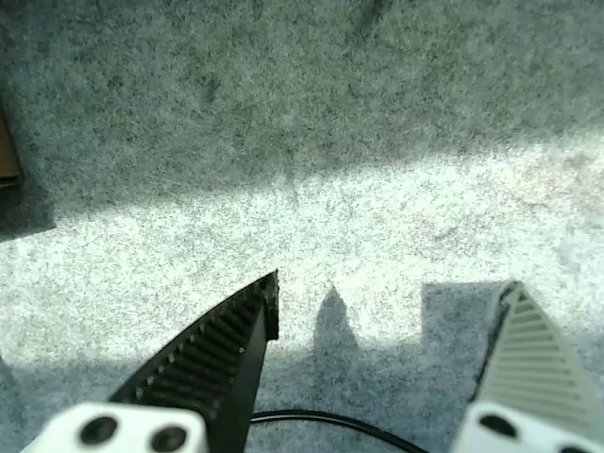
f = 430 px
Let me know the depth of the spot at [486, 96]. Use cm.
about 15.3 cm
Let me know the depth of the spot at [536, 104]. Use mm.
about 151 mm
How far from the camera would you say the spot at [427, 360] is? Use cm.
about 17.3 cm
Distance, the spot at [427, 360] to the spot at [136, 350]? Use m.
about 0.124 m
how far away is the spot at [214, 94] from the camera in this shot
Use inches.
about 6.4 in
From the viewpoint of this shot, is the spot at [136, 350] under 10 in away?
yes
